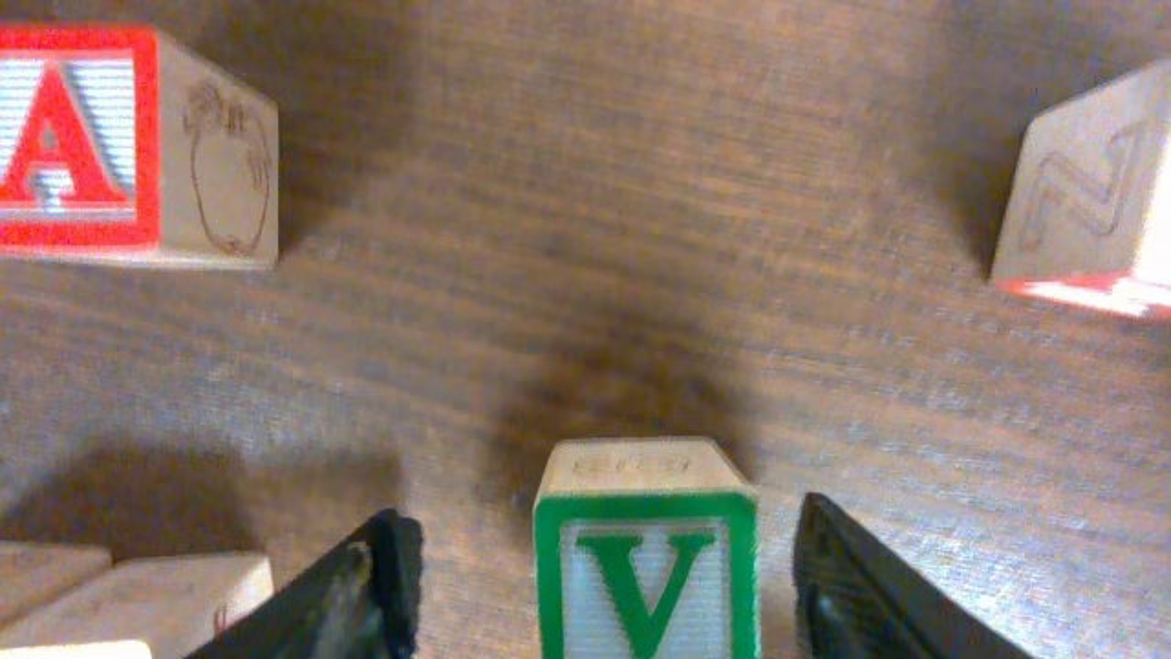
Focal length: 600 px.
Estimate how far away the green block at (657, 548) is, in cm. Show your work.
Real size ≈ 2.9 cm
Opposite edges: (537, 551), (754, 547)
Apparent size = √((754 − 537)² + (551 − 547)²) = 217 px
Distance = focal length × real size / apparent size = 600 × 2.9 / 217 = 8.0 cm
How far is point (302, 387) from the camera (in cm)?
11.3
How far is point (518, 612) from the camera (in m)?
0.112
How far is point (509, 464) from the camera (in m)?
0.112
